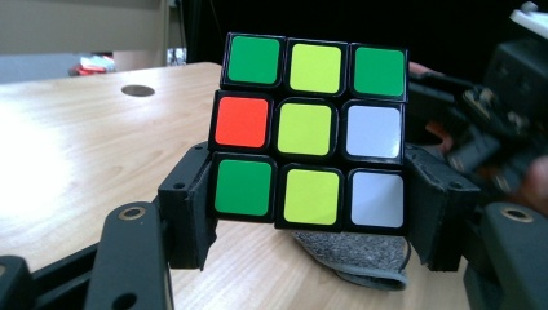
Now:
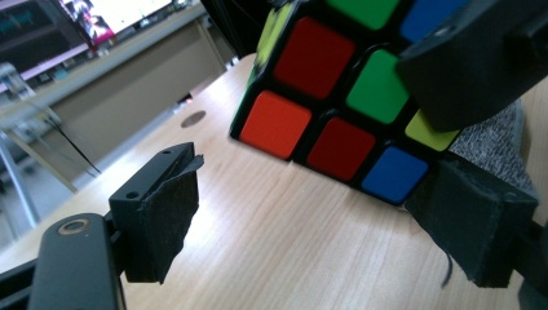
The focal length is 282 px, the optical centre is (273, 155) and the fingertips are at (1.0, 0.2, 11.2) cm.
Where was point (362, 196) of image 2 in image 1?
[287, 240]
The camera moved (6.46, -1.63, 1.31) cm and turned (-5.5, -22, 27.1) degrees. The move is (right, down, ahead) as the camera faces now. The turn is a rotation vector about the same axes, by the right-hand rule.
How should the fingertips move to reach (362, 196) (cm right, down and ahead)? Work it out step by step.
Same point in image 1: (287, 240)
Lens distortion: small
With the camera's turn undone = (287, 240) rotated by (5.5, 22, -27.1) degrees = (434, 176)
Shift in x = 434 − 362 = 72 px
Pixels from centre = 434 − 273 = 161 px
Depth = (focal length × move right − pixels from centre × move ahead) / shift = (282 × 6.46 − 161 × 1.31) / 72 = (1821.72 − 210.91) / 72 = 1610.81 / 72 = 22.4 cm
Right of the camera = (x − centre x) × depth / focal length = (362 − 273) × 22.4 / 282 = 7.1 cm
Down from the camera = (y − centre y) × depth / focal length = (196 − 155) × 22.4 / 282 = 3.3 cm
From the fingertips = (right, down, depth) − fingertips = (7.1, 3.3, 22.4) − (1.0, 0.2, 11.2) = (6.1, 3.1, 11.2) cm
Would the fingertips close on that exact spot? no
